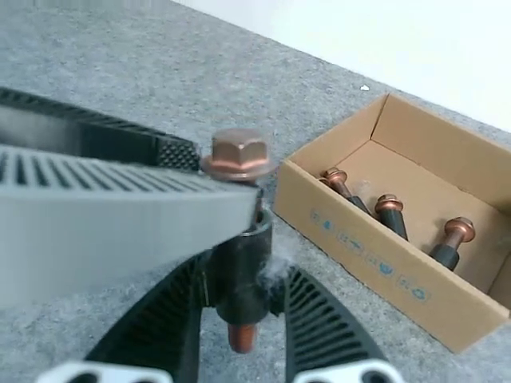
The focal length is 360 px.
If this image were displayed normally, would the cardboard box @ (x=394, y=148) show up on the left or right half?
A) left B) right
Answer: B
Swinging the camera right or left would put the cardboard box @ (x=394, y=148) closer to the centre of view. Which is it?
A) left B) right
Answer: B
